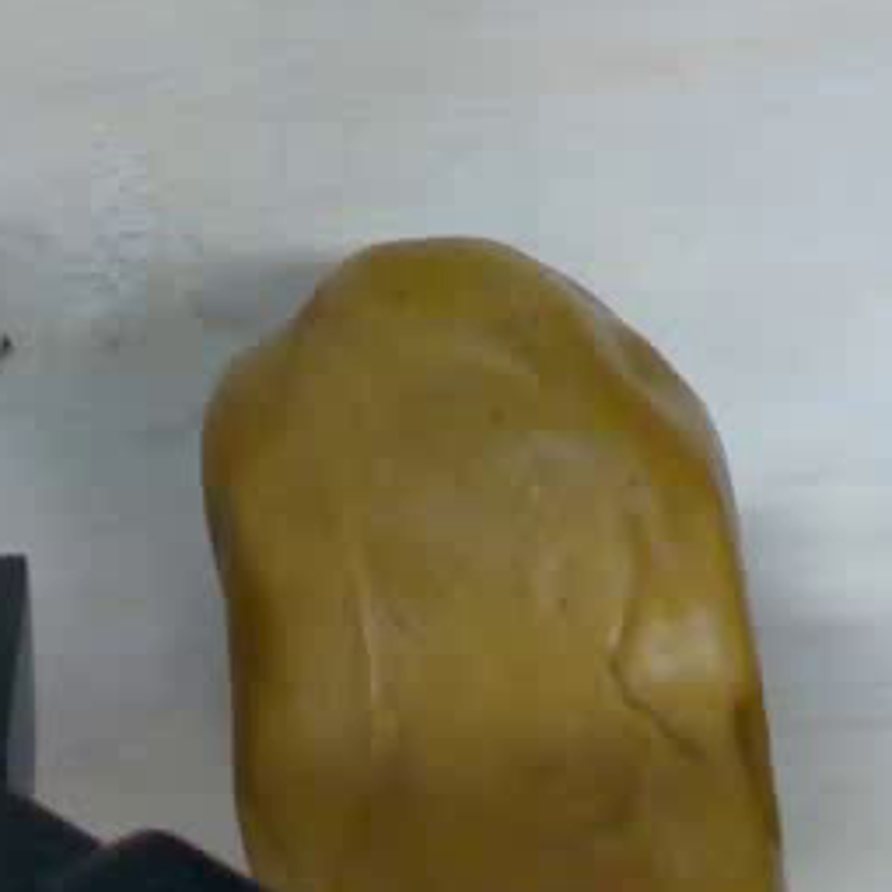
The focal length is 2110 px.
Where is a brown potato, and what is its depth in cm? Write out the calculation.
Position in the image: (498, 603)
Edges: (228, 626), (742, 571)
Apparent span = sqrt((742 - 228)^2 + (626 - 571)^2) = 517 px
Actual span: about 4.5 cm
Depth = focal length * actual span / apparent span = 2110 * 4.5 / 517 = 18.4 cm
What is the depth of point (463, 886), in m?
0.18
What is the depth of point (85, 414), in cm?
23.6
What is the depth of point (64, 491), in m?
0.23
